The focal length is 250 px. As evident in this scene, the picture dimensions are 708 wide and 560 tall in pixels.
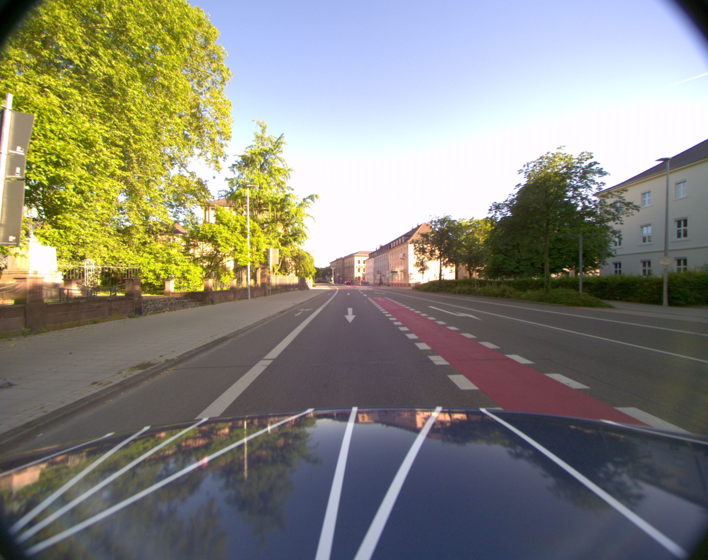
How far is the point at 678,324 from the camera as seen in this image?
932cm

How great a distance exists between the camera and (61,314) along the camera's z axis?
7.02m

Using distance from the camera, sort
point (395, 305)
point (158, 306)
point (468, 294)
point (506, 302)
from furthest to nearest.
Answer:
point (468, 294), point (506, 302), point (395, 305), point (158, 306)

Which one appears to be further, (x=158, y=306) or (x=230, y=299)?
(x=230, y=299)

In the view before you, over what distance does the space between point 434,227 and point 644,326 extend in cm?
2756

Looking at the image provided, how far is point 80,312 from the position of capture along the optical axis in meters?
7.51

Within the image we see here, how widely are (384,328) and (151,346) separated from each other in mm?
6421

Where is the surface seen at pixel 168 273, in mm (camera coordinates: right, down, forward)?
(-12108, -617, 16078)

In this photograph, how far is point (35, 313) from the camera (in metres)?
6.43

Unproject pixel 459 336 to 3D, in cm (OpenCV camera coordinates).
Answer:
(297, 153, 708)

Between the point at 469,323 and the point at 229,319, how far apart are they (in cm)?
933

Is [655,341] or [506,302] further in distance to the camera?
[506,302]

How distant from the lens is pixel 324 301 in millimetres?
19615

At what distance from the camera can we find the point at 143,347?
5985mm

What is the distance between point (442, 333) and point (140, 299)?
36.5ft

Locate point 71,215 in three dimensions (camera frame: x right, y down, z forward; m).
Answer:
(-8.06, -1.91, 7.05)

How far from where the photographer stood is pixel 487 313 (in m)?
11.6

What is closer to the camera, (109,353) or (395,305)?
(109,353)

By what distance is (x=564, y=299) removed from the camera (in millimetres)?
15071

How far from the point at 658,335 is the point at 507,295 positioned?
1347 centimetres

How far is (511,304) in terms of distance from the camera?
55.2ft

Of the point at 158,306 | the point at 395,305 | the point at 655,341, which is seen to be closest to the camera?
the point at 655,341

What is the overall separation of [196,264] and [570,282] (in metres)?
29.8
